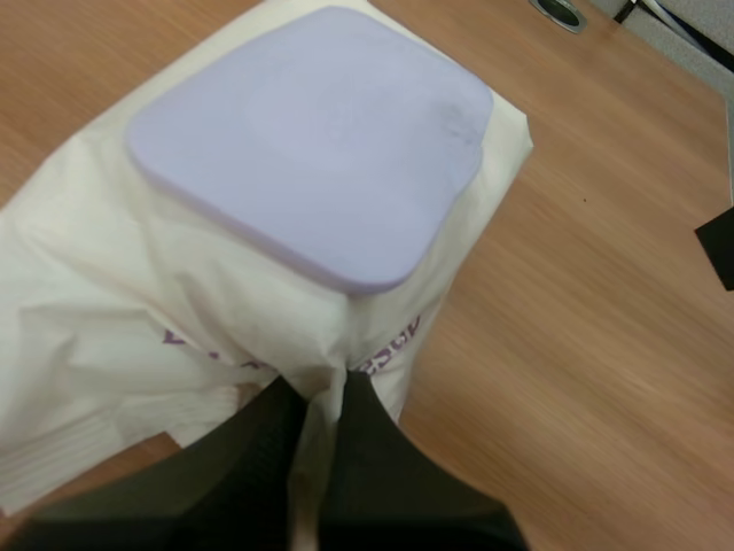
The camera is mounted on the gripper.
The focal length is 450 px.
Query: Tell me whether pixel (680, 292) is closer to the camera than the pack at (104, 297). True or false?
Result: false
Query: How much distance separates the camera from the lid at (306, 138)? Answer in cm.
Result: Approximately 10.9 cm.
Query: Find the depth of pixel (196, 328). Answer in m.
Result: 0.104 m, roughly.
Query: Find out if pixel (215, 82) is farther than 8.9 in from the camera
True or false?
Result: false
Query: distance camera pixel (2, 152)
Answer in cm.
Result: It's 16.1 cm away.
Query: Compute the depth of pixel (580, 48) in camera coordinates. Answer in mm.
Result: It's about 446 mm away.
